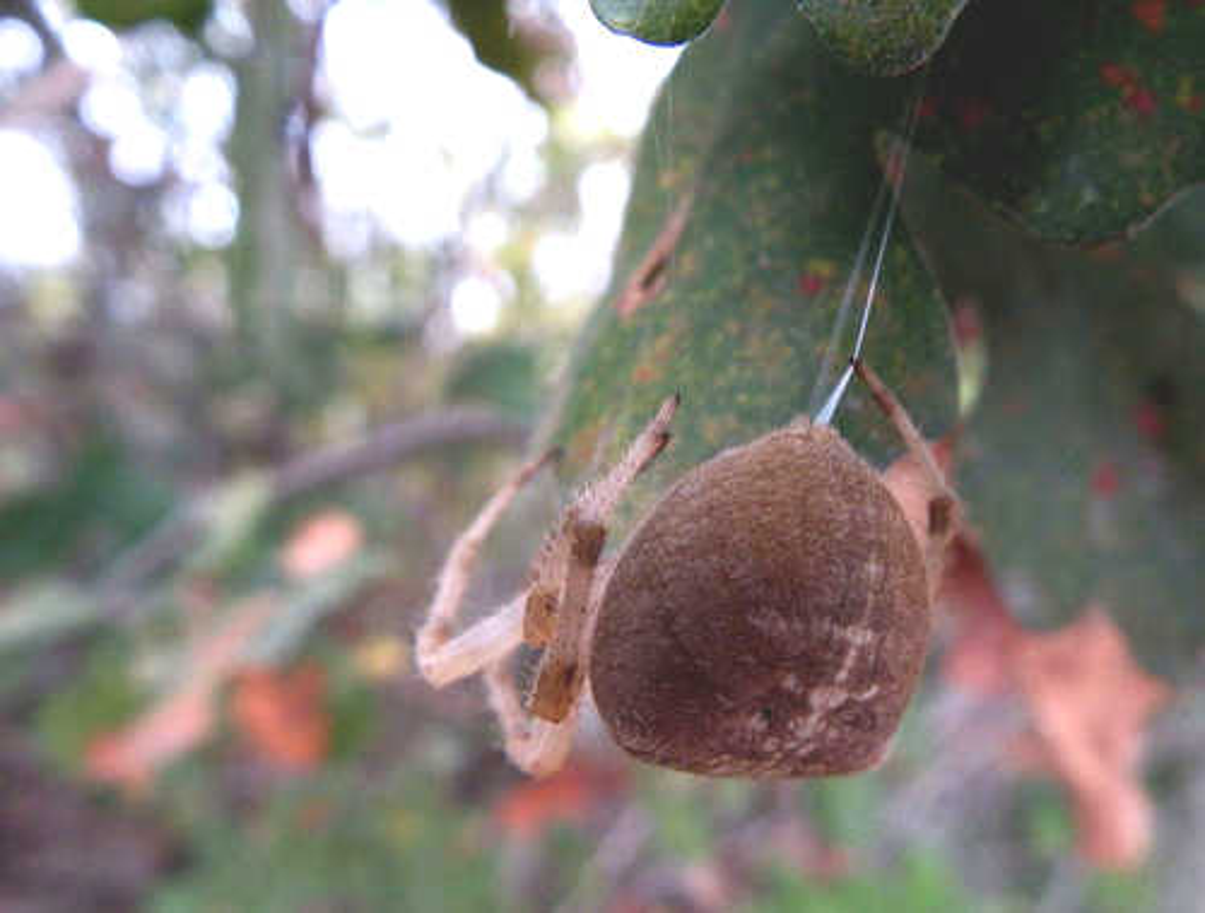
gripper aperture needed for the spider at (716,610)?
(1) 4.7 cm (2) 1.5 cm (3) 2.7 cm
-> (2) 1.5 cm
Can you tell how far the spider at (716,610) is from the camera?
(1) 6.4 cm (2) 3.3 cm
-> (1) 6.4 cm
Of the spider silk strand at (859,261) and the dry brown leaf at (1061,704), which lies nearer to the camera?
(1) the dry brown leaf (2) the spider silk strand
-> (2) the spider silk strand
